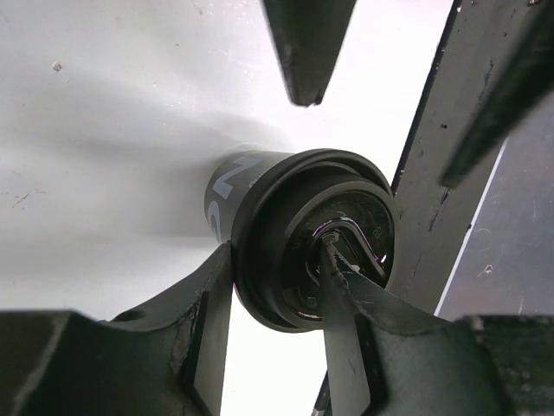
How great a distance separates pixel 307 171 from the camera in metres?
0.144

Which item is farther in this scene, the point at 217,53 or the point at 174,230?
the point at 174,230

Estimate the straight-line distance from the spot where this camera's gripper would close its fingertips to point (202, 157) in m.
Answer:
0.095

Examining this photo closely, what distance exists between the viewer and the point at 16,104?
16.5 centimetres

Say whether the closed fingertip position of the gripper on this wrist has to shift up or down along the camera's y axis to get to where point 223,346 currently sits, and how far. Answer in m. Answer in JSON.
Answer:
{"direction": "down", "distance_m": 0.029}

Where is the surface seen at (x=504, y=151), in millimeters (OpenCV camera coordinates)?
(230, -61, 343)

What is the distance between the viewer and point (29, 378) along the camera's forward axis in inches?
1.25

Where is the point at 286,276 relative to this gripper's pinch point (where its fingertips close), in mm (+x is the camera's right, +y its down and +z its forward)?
(5, 9, -11)

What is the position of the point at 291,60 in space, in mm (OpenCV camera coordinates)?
(3, -42, 93)

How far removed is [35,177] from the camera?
17.8 cm

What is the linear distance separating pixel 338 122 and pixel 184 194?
0.122 m

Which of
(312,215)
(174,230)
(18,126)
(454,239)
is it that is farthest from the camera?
(454,239)

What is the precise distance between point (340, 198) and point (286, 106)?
110mm

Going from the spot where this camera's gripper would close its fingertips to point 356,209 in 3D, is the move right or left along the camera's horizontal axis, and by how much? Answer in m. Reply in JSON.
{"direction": "right", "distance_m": 0.035}

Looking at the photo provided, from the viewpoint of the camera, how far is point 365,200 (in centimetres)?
14.8

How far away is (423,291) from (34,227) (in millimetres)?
342

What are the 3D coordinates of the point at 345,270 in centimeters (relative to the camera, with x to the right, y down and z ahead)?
(2.1, 1.9, 10.8)

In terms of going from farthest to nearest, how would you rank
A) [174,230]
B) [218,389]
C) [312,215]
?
[174,230] → [312,215] → [218,389]

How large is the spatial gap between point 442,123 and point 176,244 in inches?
9.57

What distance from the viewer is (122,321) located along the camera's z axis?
0.231 feet

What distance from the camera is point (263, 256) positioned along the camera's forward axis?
13.5cm

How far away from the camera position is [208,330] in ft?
0.294

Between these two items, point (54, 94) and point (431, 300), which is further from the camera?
point (431, 300)

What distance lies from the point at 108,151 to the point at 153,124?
29 millimetres

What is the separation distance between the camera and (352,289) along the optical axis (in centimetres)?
9.3

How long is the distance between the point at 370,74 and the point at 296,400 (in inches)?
11.80

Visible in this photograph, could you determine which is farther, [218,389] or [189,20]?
[189,20]
